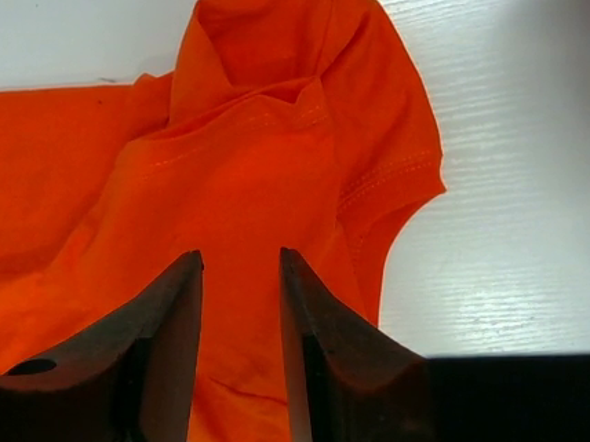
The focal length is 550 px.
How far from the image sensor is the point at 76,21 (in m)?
0.29

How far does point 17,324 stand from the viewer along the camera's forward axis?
1.064ft

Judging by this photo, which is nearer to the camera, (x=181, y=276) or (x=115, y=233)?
(x=181, y=276)

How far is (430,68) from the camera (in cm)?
28.8

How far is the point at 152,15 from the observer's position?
0.954 feet

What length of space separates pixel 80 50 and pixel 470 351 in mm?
283

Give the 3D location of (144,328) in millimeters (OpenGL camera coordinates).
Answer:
(-26, -18, -92)

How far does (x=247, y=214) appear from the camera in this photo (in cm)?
29.2

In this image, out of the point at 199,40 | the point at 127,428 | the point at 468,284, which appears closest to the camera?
the point at 127,428

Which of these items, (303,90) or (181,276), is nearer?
(181,276)

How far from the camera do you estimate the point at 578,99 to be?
28.7 cm

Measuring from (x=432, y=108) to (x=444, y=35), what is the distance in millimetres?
38

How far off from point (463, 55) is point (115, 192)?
0.637 ft

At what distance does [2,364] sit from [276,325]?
17.3cm

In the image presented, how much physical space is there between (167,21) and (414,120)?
5.68 inches

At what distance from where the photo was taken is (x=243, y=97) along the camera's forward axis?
0.26 meters

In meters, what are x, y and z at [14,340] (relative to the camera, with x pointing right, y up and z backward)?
(-0.173, -0.074, -0.327)

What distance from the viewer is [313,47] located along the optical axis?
273 mm

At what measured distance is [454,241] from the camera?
309mm

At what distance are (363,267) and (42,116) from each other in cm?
20.3

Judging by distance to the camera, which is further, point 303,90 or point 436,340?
point 436,340

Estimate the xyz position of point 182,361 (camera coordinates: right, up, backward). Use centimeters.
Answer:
(-2.4, -2.9, -11.4)

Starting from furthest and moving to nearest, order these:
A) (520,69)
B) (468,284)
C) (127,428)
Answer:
(468,284)
(520,69)
(127,428)
